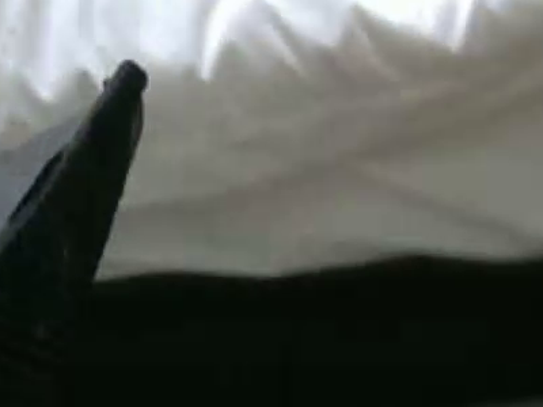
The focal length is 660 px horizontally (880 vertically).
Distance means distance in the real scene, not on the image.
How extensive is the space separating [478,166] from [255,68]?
219mm

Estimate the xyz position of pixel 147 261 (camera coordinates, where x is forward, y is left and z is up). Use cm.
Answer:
(55.7, 9.6, -3.3)

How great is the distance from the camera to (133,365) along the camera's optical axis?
1.990 ft

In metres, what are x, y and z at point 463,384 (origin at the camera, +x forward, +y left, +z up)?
(0.650, -0.191, -0.135)

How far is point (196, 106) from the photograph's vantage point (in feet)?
1.61

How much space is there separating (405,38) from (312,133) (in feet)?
0.30

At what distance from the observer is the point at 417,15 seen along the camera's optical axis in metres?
0.51

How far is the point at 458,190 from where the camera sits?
0.57m

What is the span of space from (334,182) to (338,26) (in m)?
0.11

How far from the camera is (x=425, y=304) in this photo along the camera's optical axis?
625 millimetres

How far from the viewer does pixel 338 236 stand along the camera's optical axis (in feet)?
1.88

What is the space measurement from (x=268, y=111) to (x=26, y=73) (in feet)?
0.57

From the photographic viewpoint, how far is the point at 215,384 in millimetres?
620

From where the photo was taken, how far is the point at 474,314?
63.4cm

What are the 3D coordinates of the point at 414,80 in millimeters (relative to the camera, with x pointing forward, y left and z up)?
(520, -116, 74)

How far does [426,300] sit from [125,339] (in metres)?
0.27

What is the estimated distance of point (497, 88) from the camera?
0.55m

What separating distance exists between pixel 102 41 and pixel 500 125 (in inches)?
13.19
